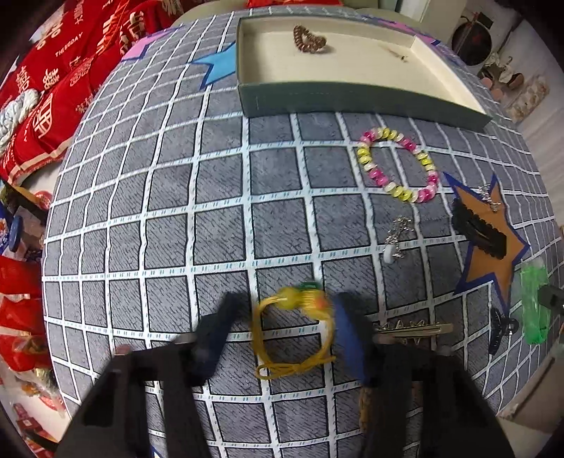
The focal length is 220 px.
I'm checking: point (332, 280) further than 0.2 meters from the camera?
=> nope
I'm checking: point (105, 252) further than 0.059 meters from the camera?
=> yep
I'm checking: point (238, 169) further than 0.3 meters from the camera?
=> nope
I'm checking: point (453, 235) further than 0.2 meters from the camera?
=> nope
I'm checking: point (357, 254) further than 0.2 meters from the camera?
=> nope
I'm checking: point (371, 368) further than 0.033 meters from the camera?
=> yep
